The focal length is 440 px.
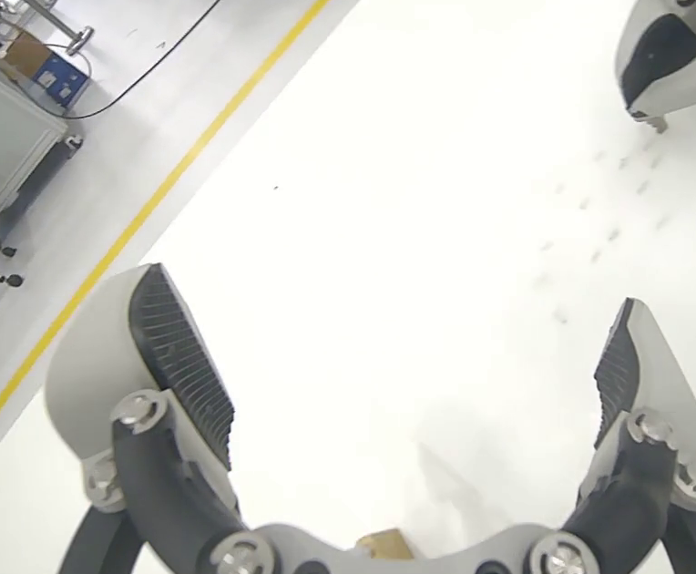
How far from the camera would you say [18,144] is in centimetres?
264.3

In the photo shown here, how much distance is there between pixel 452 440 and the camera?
0.721ft

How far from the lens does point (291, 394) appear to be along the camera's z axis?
0.284 meters

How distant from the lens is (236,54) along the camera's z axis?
7.243ft

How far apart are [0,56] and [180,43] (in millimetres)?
1245

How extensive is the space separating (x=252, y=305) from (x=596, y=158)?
251 mm

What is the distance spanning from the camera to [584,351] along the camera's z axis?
200 millimetres

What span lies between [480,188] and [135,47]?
352.1 centimetres

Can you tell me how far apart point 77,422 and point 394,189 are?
0.250 m

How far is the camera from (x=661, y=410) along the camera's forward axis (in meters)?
0.080

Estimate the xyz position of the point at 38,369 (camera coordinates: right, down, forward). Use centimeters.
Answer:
(-131.3, 35.1, 199.4)

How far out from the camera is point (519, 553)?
5.8cm

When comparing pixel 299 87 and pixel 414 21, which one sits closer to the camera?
pixel 414 21

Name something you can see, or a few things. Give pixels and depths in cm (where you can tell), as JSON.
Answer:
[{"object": "padlock", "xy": [383, 542], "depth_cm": 20.0}, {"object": "key", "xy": [659, 120]}]

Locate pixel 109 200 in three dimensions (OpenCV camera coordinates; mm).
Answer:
(-1160, -422, 2267)

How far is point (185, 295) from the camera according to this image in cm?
37.9

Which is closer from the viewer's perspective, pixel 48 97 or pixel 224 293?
pixel 224 293

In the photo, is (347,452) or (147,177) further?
(147,177)
